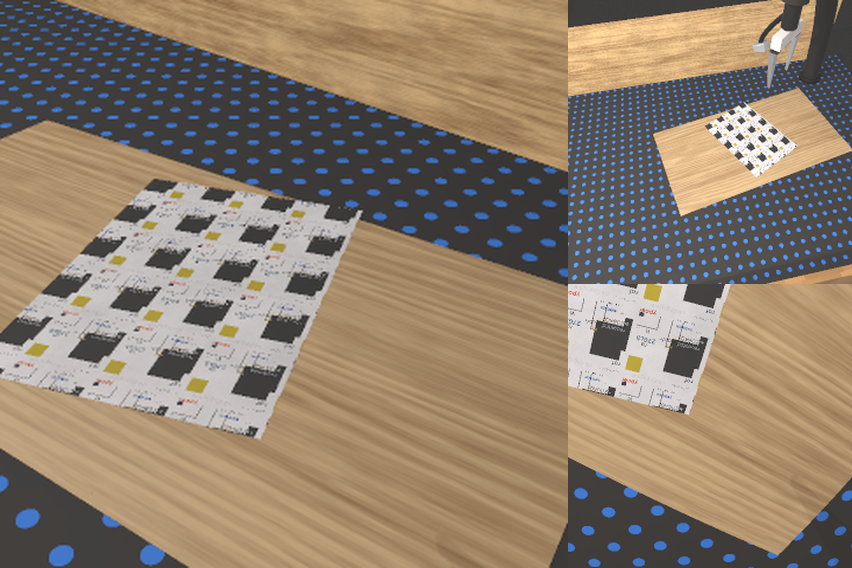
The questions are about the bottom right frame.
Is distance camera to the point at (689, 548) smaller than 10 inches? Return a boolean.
False
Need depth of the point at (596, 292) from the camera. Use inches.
13.2 inches.
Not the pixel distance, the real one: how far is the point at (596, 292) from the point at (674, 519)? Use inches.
9.0 inches.
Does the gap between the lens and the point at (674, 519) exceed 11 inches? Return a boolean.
True
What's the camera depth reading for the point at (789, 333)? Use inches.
14.4 inches.
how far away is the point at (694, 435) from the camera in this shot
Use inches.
15.9 inches.
